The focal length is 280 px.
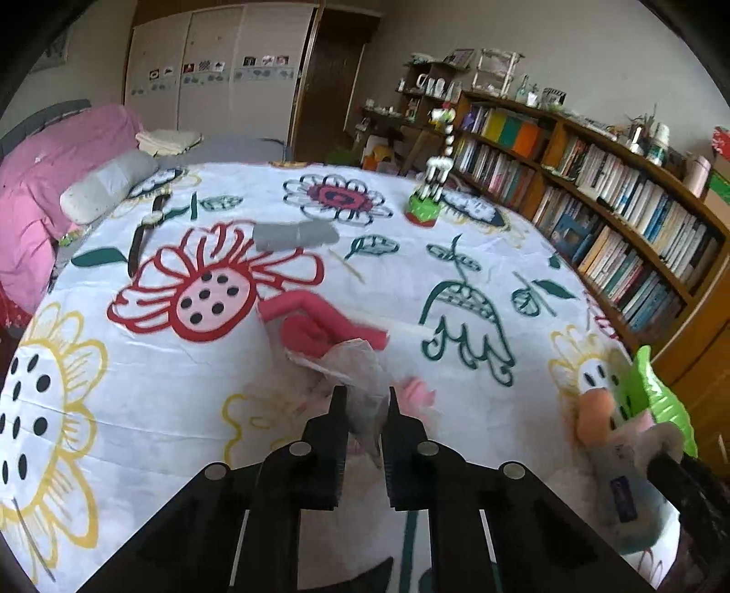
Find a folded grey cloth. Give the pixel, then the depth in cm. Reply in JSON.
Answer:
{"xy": [294, 235], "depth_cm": 25.1}

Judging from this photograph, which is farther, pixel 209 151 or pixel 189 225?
pixel 209 151

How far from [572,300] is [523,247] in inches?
4.89

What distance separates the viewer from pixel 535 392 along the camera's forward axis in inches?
8.34

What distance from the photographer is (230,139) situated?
1.71 meters

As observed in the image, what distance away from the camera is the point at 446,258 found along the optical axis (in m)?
0.31

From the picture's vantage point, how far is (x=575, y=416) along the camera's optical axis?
0.662 ft

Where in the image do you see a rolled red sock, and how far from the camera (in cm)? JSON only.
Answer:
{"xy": [323, 323], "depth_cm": 18.4}

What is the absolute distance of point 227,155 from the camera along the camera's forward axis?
142.0cm

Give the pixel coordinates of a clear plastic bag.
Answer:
(361, 374)

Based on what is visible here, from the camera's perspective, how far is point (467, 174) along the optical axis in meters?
1.37

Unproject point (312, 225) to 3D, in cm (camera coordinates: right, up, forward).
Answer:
(-5.3, 9.3, 25.7)

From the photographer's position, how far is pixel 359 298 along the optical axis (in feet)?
0.78

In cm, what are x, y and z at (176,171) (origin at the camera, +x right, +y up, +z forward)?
(-33.6, 26.6, 36.1)

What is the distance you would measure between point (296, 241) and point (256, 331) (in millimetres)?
105

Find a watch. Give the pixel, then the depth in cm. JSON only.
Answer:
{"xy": [151, 219], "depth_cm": 25.0}

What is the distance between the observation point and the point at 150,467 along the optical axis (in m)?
0.11

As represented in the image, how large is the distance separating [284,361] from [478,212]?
1.408 feet

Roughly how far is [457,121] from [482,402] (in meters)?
1.76

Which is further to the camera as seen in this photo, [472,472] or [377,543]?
[377,543]

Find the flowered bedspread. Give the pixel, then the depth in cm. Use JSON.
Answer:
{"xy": [183, 411], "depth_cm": 14.0}

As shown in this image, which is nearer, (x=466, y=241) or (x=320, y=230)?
(x=320, y=230)
